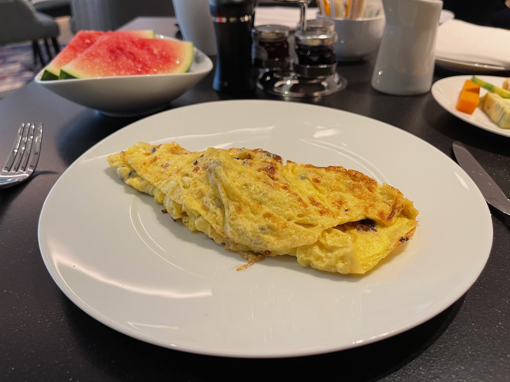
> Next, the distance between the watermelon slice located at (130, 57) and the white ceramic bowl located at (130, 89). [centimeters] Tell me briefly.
I'd say 6.9 centimetres.
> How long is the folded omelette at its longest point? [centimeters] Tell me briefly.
I make the folded omelette about 19.5 centimetres.
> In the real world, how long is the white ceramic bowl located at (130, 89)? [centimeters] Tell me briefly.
It's about 15.7 centimetres long.
